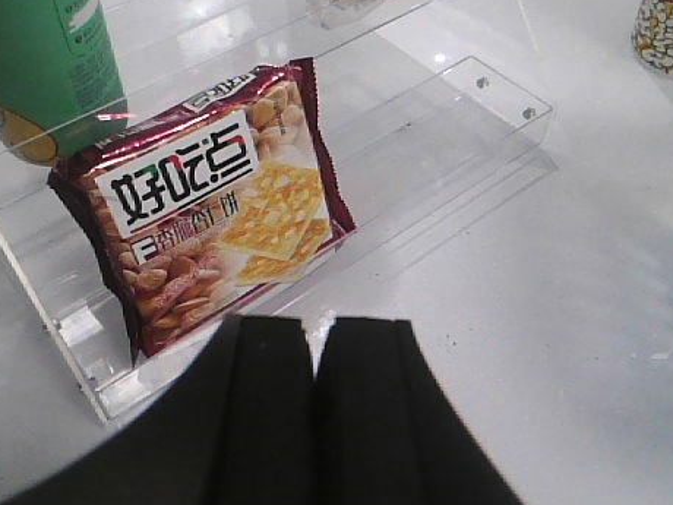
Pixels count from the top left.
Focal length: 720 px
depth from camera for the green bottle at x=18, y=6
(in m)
0.288
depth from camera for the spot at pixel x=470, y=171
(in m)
0.497
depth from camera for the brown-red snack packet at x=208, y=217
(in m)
0.363
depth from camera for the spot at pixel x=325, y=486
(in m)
0.084
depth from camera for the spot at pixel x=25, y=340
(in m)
0.413
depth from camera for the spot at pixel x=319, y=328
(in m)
0.418
